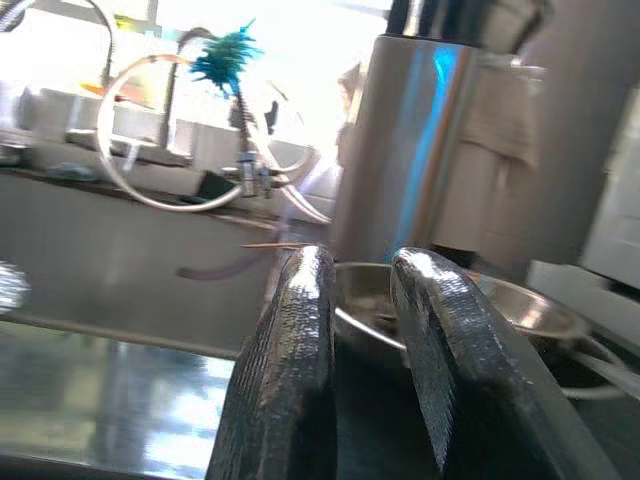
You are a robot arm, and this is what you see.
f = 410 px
<question>What's the z-distance of the plate located at (540, 318) from the camera? (in inches) A rough figure will do. Don't use digits.</question>
<answer>Eleven inches</answer>
<question>What is the depth value of the point at (415, 314)? (in inches) A rough figure will do. Don't use digits.</question>
<answer>Three inches</answer>
<question>The point at (140, 159) is how far from the camera? (in inches) A rough figure will do. Don't use digits.</question>
<answer>Twenty-three inches</answer>
<question>How far is the point at (481, 192) from me, looking through this camera? (in inches) A rough figure will do. Don't use digits.</question>
<answer>Twenty-one inches</answer>
<question>How far is the point at (504, 177) from where the picture was taken? (in inches) A rough figure will do. Don't use digits.</question>
<answer>Twenty-one inches</answer>
